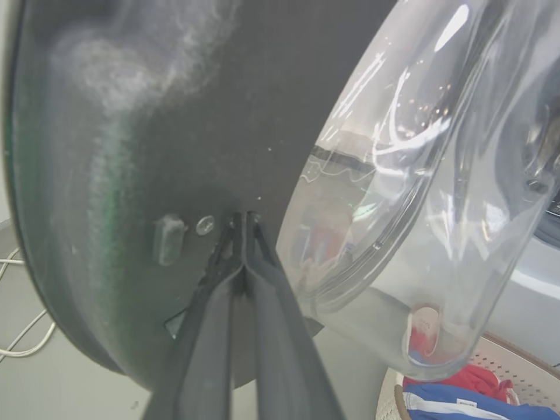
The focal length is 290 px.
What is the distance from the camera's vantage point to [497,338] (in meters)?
0.509

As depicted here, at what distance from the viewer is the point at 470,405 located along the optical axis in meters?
0.452

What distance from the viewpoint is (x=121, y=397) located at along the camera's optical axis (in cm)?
49.2

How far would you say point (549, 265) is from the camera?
47.4cm

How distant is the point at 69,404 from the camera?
0.472 metres

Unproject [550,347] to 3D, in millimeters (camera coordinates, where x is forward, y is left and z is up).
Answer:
(533, -483, -247)

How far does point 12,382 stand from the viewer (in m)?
0.479

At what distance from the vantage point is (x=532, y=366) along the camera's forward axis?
19.41 inches

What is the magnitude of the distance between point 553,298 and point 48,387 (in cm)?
88.3

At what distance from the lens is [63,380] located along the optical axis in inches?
19.62

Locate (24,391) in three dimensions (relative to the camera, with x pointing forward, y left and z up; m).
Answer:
(0.473, 0.463, -0.333)

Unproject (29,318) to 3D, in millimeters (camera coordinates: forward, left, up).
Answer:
(575, 546, -239)

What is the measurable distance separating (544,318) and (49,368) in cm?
89.6

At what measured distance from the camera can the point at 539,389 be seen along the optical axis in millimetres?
496
